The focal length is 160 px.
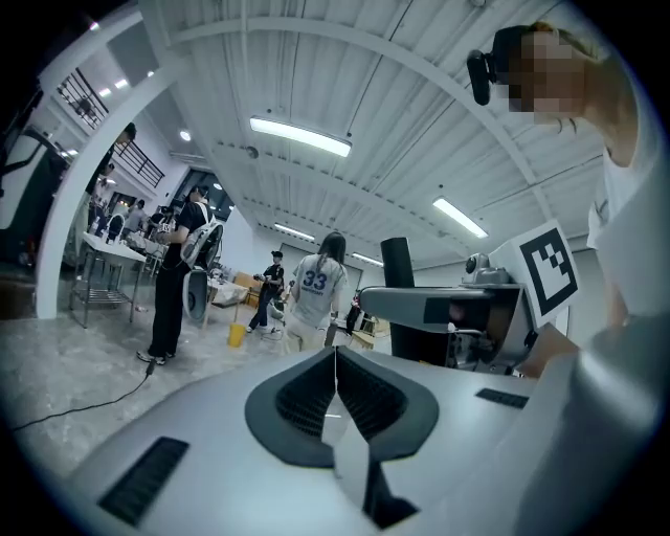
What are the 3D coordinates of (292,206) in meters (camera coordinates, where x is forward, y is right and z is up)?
(3.785, -1.047, 1.607)

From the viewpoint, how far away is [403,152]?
1586mm

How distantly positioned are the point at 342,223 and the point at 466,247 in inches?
120.94

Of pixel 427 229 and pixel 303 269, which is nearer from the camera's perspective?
pixel 303 269

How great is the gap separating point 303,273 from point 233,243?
189.82 inches

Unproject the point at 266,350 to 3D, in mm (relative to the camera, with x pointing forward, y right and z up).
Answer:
(2186, -1043, -1246)

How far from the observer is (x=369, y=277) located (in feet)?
17.096

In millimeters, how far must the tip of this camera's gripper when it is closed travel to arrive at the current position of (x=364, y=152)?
2359

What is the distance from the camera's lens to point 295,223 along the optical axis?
173.00 inches

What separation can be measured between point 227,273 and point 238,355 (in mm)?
3837

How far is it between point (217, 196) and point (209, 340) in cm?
486.1

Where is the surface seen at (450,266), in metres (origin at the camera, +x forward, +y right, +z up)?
(3.688, 3.140, 0.094)

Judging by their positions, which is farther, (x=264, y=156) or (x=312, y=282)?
(x=264, y=156)

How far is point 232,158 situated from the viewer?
2.144m

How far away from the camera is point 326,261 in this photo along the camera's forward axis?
3.611ft

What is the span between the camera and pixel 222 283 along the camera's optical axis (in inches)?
90.44

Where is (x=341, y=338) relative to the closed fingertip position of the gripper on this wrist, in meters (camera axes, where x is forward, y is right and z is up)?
(4.248, 0.222, -1.944)

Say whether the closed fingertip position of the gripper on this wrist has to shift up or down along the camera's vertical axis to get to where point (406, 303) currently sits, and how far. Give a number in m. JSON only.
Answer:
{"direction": "up", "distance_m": 0.028}

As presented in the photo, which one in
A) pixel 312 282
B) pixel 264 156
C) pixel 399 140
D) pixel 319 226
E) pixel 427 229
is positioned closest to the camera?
pixel 312 282

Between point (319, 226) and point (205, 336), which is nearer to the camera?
point (205, 336)

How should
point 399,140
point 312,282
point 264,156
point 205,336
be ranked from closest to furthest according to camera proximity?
point 312,282 < point 399,140 < point 205,336 < point 264,156

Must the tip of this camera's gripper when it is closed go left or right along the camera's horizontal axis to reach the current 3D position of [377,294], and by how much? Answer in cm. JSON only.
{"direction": "right", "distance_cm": 2.8}

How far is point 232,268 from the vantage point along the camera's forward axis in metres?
4.706

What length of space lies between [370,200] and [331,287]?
81.32 inches

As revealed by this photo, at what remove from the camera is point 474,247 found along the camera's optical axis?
2912 millimetres

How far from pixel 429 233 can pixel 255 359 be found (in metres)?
3.588

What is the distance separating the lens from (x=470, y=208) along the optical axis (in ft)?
6.546
